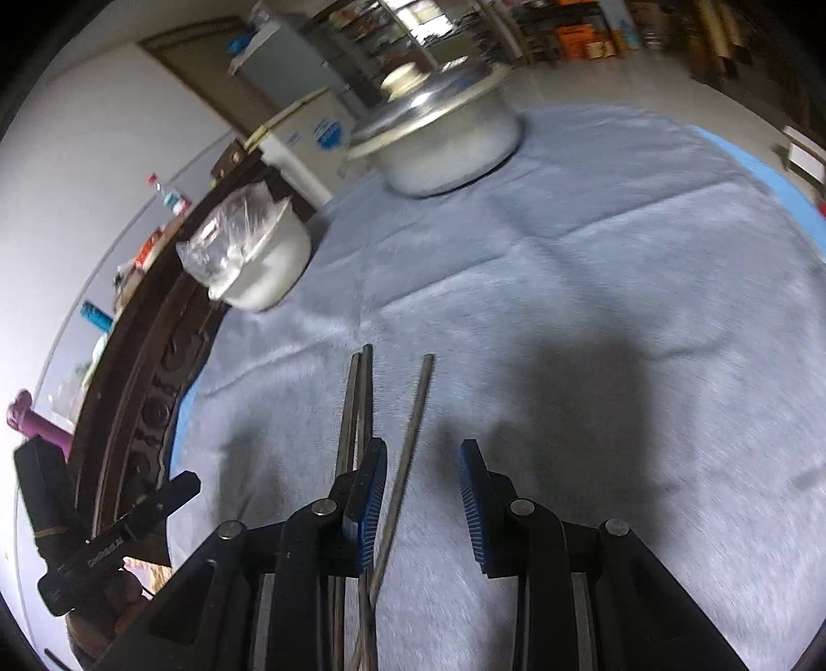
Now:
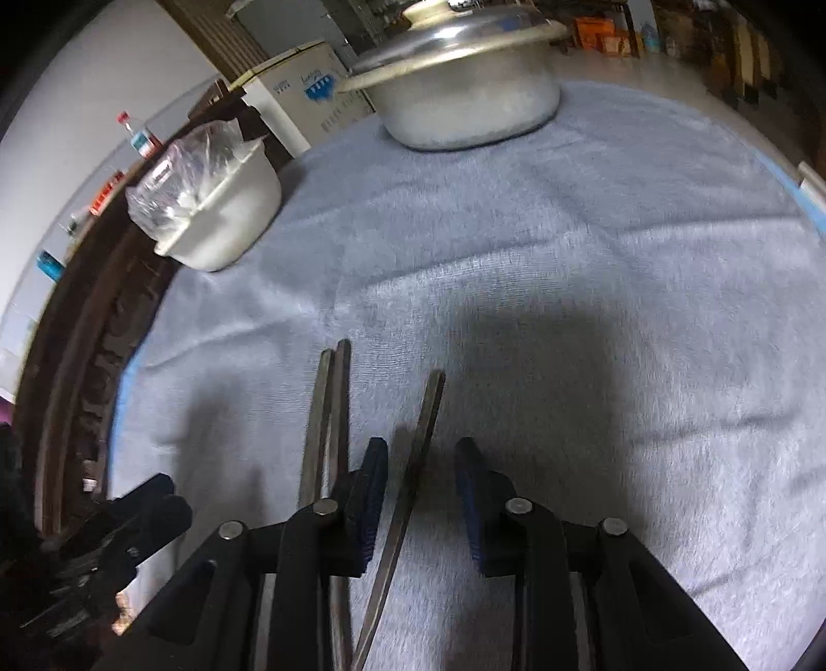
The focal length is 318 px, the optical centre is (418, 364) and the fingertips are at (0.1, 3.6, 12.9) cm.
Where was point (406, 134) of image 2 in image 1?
[402, 187]
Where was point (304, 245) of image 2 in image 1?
[334, 282]
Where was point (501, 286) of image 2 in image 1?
[472, 293]
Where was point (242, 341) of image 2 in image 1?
[291, 360]
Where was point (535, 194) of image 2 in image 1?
[496, 221]
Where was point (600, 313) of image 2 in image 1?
[543, 301]
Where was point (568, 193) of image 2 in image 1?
[520, 216]
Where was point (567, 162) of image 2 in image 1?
[523, 189]
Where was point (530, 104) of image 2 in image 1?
[491, 146]
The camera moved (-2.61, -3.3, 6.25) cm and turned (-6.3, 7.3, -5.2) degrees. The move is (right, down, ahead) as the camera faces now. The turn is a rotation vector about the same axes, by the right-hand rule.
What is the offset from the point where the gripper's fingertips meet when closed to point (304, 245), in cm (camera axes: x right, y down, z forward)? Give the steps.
In image 1: (334, 282)
Lens distortion: too large to triangulate
Depth ≈ 24.6 cm
Right of the camera ≈ -9.7 cm
Down from the camera ≈ -10.2 cm
From the fingertips = (right, down, depth) − fingertips = (-9.7, -10.2, 24.6) − (0.1, 3.6, 12.9) = (-9.8, -13.8, 11.7) cm
Between the fingers? no
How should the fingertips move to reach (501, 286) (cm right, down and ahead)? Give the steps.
In image 1: (472, 293)
Lens distortion: small
Without the rotation = (472, 293) rotated by (6.3, -7.3, 5.2) degrees = (440, 260)
Parallax in x = 440 − 501 = -61 px
Pixels from centre = 440 − 418 = 22 px
Depth = (focal length × move right − pixels from centre × move ahead) ÷ parallax = (318 × (-2.61) − 22 × 6.25) ÷ (-61) = (-829.98 − 137.5) ÷ (-61) = -967.48 ÷ (-61) = 15.9 cm
Right of the camera ≈ 4.3 cm
Down from the camera ≈ -4.1 cm
From the fingertips = (right, down, depth) − fingertips = (4.3, -4.1, 15.9) − (0.1, 3.6, 12.9) = (4.2, -7.7, 3.0) cm
Between the fingers? no
